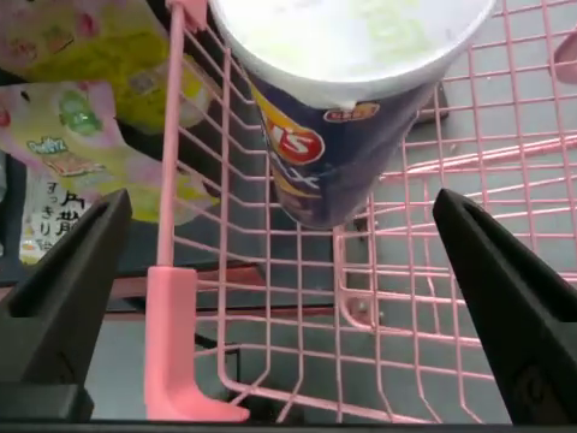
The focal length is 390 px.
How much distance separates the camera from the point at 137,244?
44.6 centimetres

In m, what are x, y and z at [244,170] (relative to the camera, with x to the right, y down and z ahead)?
(-0.049, -0.050, 0.427)

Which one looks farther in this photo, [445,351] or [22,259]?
[445,351]

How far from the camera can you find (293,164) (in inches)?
5.67

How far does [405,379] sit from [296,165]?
794 mm

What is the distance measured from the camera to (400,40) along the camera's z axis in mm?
84

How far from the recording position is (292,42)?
0.085 m

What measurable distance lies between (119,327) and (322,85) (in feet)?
3.410

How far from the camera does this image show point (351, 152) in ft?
0.407

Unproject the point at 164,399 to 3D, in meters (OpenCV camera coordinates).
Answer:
(-0.055, 0.081, 0.168)

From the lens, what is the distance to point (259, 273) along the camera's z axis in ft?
1.360

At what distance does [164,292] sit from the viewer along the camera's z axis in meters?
0.177

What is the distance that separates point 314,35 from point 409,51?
0.020 meters

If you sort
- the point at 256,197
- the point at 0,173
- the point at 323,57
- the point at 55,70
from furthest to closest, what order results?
1. the point at 0,173
2. the point at 256,197
3. the point at 55,70
4. the point at 323,57

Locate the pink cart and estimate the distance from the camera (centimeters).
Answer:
(172,337), 17.6 centimeters

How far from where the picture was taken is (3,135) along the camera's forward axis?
316mm

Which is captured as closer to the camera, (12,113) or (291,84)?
(291,84)

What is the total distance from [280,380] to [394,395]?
243 millimetres
